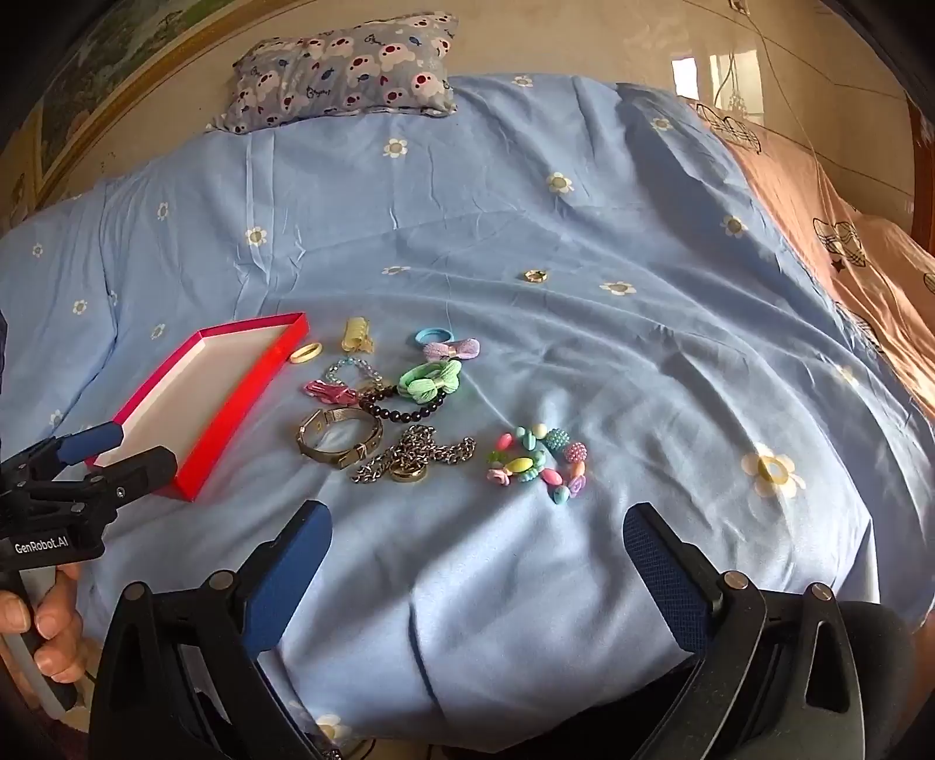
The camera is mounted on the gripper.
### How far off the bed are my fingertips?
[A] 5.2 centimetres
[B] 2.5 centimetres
A

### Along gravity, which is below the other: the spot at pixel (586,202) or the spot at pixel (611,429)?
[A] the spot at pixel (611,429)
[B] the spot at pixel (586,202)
A

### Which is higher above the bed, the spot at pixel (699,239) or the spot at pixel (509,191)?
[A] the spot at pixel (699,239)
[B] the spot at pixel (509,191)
B

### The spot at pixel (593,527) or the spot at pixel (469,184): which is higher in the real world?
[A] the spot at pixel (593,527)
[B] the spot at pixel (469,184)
B

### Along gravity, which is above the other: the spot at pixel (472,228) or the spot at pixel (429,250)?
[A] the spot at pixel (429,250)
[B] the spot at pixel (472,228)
B

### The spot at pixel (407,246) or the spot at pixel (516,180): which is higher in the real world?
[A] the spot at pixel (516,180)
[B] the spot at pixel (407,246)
A

